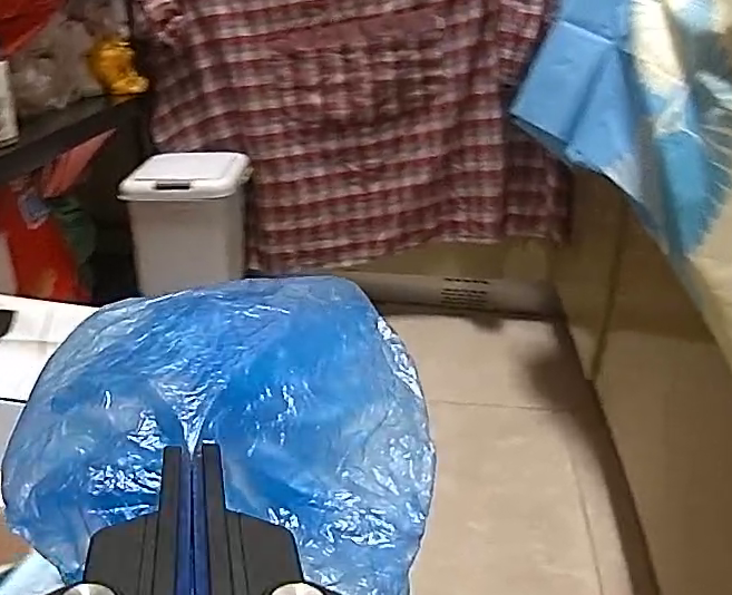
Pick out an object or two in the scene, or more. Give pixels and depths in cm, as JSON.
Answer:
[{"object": "crinkled blue plastic bag", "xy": [224, 403], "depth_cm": 13.7}]

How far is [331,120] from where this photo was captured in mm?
1242

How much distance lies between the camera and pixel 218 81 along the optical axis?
4.010 ft

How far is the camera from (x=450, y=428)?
1.081m

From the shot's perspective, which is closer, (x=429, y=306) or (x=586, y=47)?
(x=586, y=47)

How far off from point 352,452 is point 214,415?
3.1cm

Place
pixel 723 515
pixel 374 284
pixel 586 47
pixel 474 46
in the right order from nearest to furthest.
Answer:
pixel 723 515
pixel 586 47
pixel 474 46
pixel 374 284

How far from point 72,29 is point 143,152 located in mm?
284

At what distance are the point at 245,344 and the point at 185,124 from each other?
1.200 m

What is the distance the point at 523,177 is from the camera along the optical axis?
1253mm

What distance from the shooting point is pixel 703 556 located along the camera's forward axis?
56.2cm

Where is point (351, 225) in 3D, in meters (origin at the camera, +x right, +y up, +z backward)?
(-0.026, 0.137, -1.313)

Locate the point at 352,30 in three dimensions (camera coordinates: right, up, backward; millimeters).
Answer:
(-7, 478, -1177)

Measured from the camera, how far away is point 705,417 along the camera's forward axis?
613mm

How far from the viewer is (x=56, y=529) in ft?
0.402

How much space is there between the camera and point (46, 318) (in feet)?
2.003

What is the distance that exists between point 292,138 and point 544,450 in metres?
0.710

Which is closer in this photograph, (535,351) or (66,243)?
(66,243)
